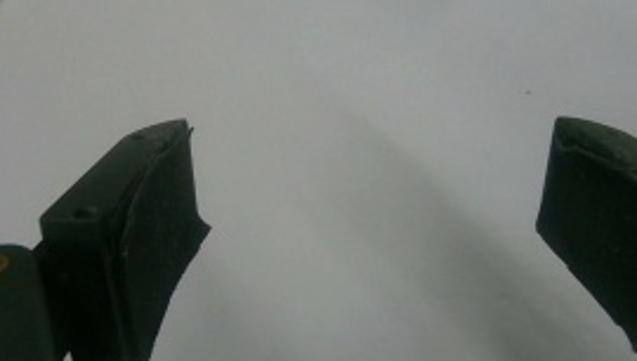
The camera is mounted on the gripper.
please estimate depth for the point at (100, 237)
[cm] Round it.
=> 6 centimeters
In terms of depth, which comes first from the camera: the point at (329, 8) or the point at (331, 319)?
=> the point at (331, 319)
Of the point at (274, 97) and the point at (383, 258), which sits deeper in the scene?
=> the point at (274, 97)
